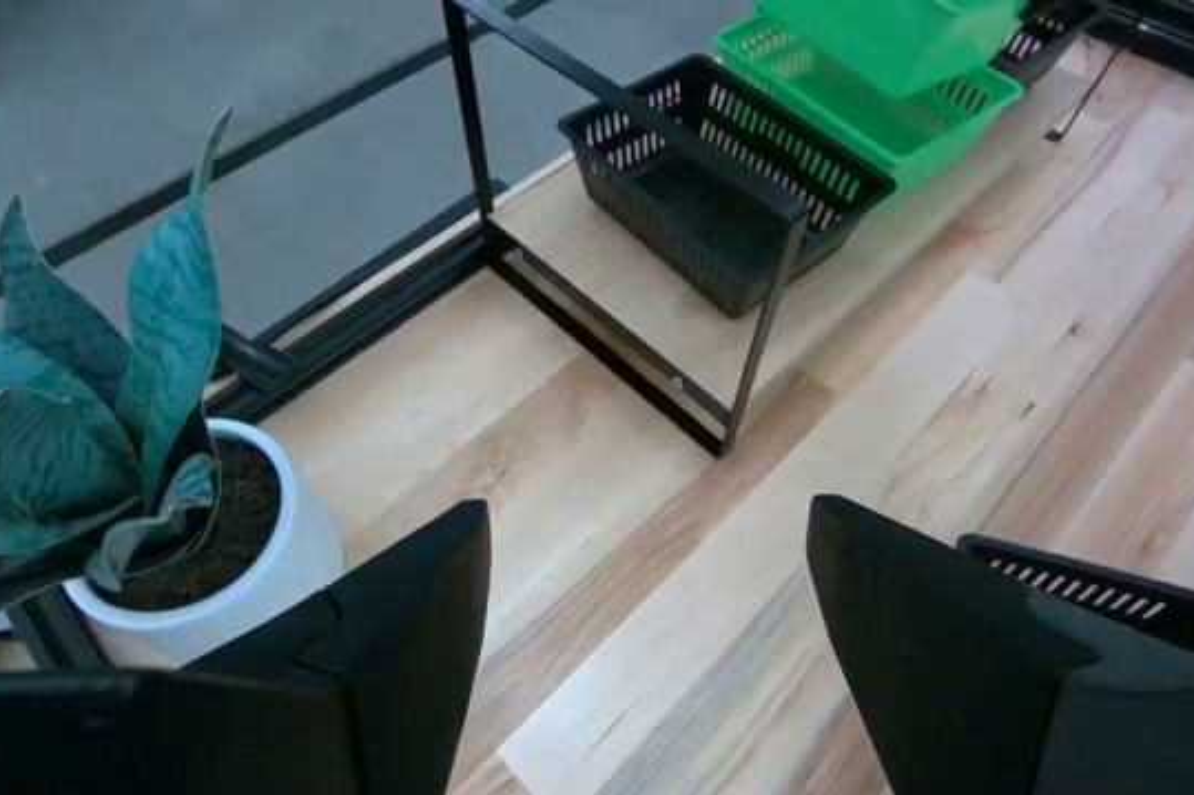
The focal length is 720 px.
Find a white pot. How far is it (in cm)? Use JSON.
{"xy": [297, 565], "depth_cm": 31.7}
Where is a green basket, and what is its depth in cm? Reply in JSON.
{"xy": [909, 43], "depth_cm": 36.1}
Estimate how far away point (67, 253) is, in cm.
164.6
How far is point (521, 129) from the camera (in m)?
1.88
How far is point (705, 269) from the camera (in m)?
0.39
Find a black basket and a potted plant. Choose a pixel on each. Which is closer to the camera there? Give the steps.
Black basket: pixel (1179, 616), depth ≈ 31.1 cm
Potted plant: pixel (56, 466), depth ≈ 22.3 cm
Depths: 22.3 < 31.1
Closer to the camera: potted plant
